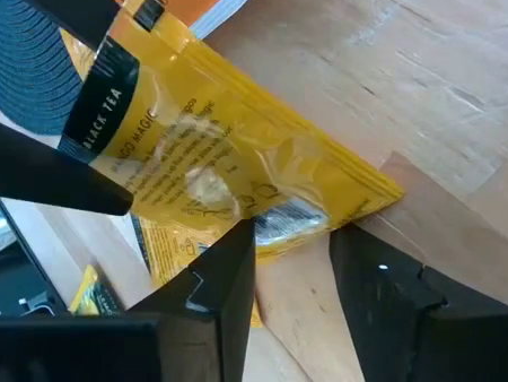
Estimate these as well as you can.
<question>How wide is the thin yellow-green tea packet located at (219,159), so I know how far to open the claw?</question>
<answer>Approx. 6.8 centimetres</answer>
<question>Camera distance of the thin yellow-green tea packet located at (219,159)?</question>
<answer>Approx. 9.0 centimetres</answer>
